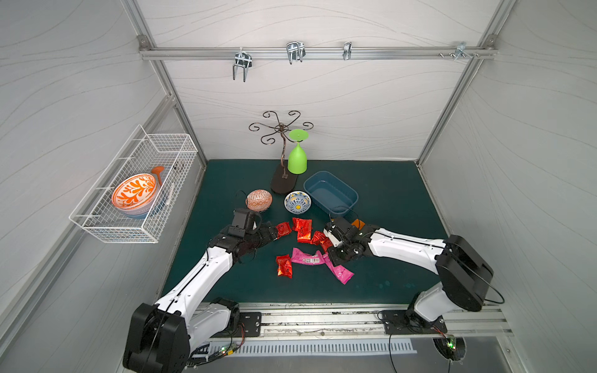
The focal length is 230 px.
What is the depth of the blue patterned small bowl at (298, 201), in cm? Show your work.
Edge pixels: (283, 201), (312, 201)
True span ≈ 12.8 cm
Span in the image = 312 − 283 = 29 px
Distance from the camera = focal length × true span ÷ span in the image = 230 × 12.8 ÷ 29 = 101.5 cm
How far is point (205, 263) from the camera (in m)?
0.52
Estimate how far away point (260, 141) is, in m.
0.84
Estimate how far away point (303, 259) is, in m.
0.86
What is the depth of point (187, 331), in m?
0.42
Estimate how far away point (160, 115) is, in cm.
85.0
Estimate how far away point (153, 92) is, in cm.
87.3
